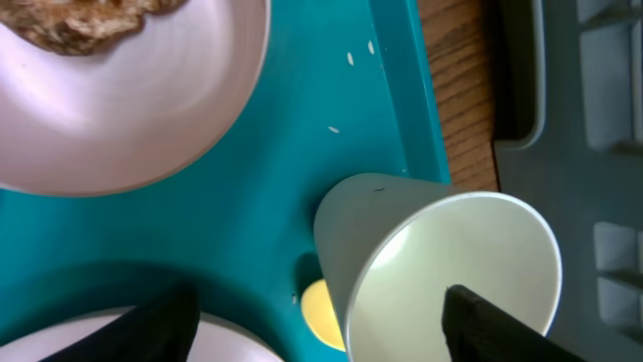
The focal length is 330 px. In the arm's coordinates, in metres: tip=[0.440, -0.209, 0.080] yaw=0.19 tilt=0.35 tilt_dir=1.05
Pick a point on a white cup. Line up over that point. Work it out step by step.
White cup: at (416, 236)
Spot straight below the gripper: (285, 218)
Error right in the picture ≈ 0.065 m
Error up in the picture ≈ -0.007 m
Picture right, in the arm's axes = (cos(yaw), sin(yaw)) = (cos(0.19), sin(0.19)) = (0.982, 0.189)
Picture up, in the arm's axes = (-sin(yaw), cos(yaw)) = (-0.189, 0.982)
Move = error right · picture right + error up · picture up = 0.065 · (0.982, 0.189) + (-0.007) · (-0.189, 0.982) = (0.065, 0.005) m
New position = tip + move = (0.440, -0.209) + (0.065, 0.005) = (0.505, -0.204) m
Length of the move = √(0.065² + 0.005²) = 0.065 m
Lined up before moving (within 0.02 m)? 0.065 ≥ 0.02, so no
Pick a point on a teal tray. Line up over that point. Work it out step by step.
Teal tray: at (211, 227)
Spot straight below the gripper: (285, 218)
Error right in the picture ≈ -0.037 m
Error up in the picture ≈ -0.002 m
Picture right, in the arm's axes = (cos(yaw), sin(yaw)) = (cos(0.19), sin(0.19)) = (0.982, 0.189)
Picture up, in the arm's axes = (-sin(yaw), cos(yaw)) = (-0.189, 0.982)
Move = error right · picture right + error up · picture up = -0.037 · (0.982, 0.189) + (-0.002) · (-0.189, 0.982) = (-0.036, -0.009) m
New position = tip + move = (0.440, -0.209) + (-0.036, -0.009) = (0.404, -0.218) m
Length of the move = √((-0.036)² + (-0.009)²) = 0.037 m
Lined up before moving (within 0.02 m)? 0.037 ≥ 0.02, so no
